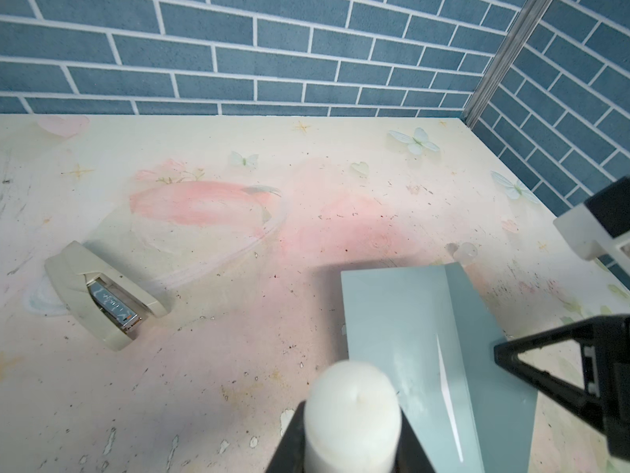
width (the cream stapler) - 5.5 centimetres
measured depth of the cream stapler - 23.6 centimetres
